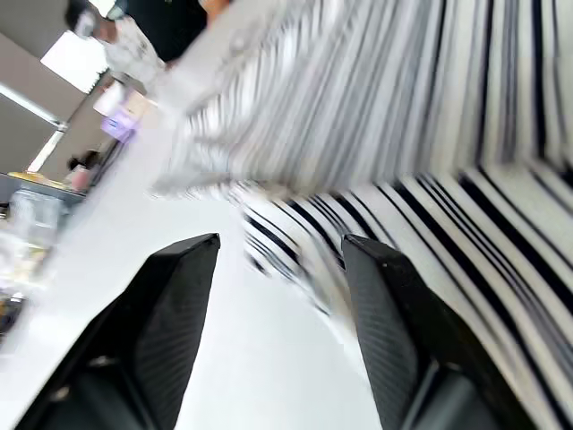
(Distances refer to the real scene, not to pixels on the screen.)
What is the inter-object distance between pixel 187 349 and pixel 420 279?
2.49 inches

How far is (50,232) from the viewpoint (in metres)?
0.76

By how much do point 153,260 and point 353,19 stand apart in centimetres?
28.3

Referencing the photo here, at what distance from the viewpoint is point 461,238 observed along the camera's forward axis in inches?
3.99

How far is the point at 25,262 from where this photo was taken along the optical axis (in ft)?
2.33

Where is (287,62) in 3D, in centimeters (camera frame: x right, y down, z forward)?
(0.1, -17.7, 28.8)

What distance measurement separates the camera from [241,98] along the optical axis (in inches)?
12.55

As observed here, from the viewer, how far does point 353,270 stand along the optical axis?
0.09m

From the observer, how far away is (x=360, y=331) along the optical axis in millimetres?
81

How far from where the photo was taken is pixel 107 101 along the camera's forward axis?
2.566 feet

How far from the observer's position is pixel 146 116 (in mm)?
748

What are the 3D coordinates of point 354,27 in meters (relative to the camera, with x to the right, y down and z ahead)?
(0.061, -0.181, 0.243)

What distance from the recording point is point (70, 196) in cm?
77.5

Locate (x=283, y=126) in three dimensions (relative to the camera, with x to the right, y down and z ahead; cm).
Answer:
(-0.3, -9.2, 24.4)

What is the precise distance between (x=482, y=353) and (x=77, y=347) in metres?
0.08

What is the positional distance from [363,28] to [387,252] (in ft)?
0.80
